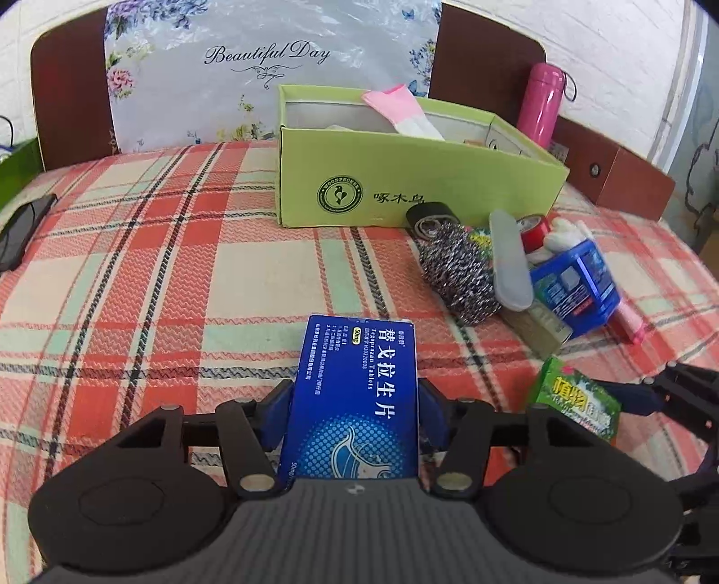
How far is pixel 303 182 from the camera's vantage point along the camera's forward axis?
23.8 cm

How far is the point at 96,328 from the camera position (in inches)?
6.82

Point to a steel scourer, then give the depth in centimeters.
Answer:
(459, 279), 20.4 centimeters

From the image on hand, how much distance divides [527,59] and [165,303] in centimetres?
61.5

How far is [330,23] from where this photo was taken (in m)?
0.333

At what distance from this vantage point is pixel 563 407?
148 mm

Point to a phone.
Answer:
[22, 225]

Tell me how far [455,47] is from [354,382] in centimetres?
50.7

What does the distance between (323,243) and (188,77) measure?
0.347 m

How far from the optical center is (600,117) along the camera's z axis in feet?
1.627

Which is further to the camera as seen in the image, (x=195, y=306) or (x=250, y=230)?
(x=250, y=230)

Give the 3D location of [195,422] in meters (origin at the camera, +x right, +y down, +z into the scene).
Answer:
(-0.047, 0.035, 0.086)

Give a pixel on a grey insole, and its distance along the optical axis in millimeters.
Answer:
(508,266), 221 millimeters

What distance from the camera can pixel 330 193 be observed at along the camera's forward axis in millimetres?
250

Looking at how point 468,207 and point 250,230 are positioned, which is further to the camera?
point 468,207

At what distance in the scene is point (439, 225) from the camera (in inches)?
10.83

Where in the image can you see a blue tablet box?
(360, 381)

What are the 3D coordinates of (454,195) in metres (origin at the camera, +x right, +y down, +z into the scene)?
(0.087, -0.095, 0.273)

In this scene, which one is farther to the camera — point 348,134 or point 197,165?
point 197,165

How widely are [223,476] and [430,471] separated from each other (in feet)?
0.305

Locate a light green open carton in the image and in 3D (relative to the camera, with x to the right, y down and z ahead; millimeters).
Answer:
[405, 180], at (41, -99, 254)

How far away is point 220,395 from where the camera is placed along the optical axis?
15.9cm
